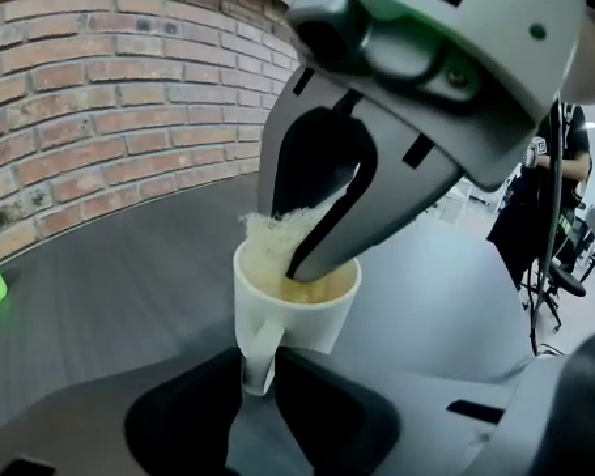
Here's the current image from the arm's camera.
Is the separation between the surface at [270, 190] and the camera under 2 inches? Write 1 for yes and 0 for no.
0

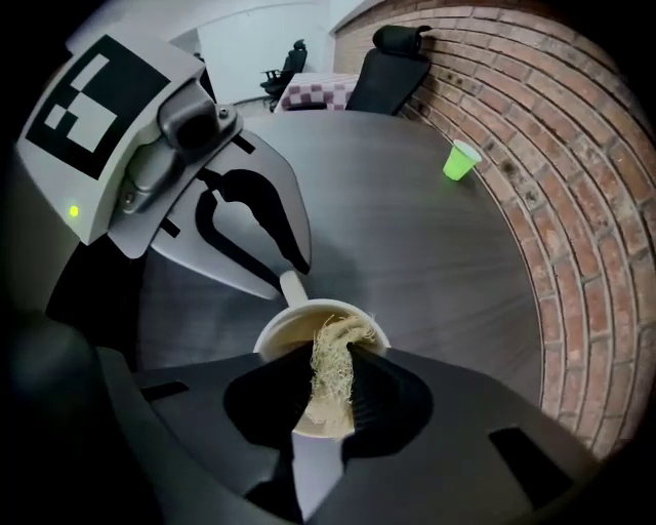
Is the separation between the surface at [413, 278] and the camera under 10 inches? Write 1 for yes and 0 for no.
1

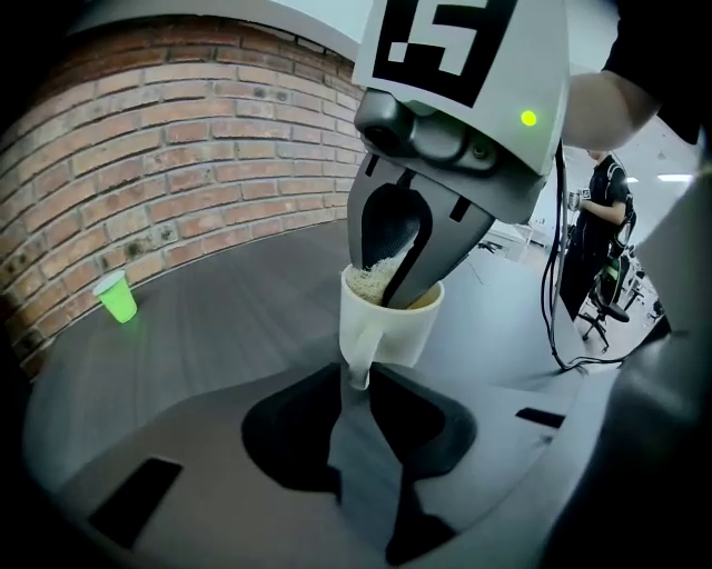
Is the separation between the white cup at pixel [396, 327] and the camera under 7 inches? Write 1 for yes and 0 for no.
1

